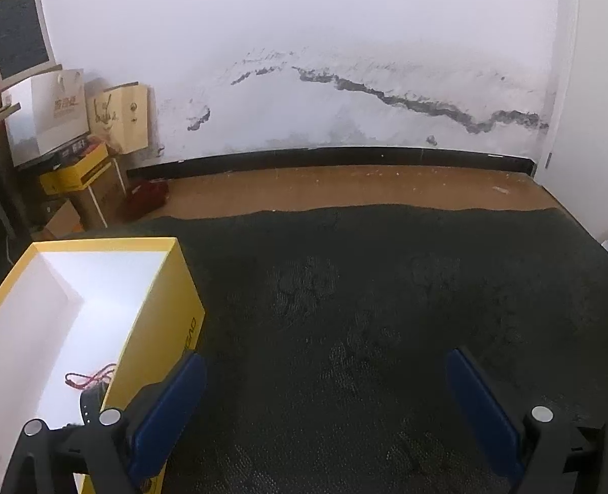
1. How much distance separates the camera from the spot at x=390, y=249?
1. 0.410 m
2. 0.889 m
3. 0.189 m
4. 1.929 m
1. 0.410 m
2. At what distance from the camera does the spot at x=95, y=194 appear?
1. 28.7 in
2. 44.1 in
2. 44.1 in
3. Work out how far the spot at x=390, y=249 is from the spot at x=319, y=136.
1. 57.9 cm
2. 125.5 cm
2. 125.5 cm
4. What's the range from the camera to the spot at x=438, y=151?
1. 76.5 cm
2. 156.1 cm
2. 156.1 cm
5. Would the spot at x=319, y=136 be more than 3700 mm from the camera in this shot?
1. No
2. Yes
1. No
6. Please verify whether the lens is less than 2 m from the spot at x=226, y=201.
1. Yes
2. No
1. Yes
